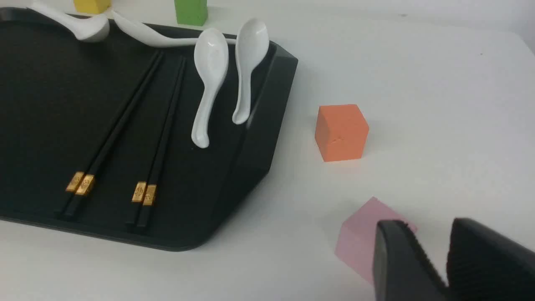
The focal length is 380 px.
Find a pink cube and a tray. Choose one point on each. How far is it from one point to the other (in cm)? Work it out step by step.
Pink cube: pixel (359, 238), depth ≈ 24.2 cm
Tray: pixel (42, 105), depth ≈ 36.0 cm
Gap across the image ≈ 29.2 cm
Depth gap = 36.0 - 24.2 = 11.8 cm
Straight-line distance = sqrt(gap across the image^2 + depth gap^2) = sqrt(29.2^2 + 11.8^2) = 31.5 cm
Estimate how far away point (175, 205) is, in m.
0.287
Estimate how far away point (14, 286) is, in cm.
23.9
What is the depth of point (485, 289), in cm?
9.0
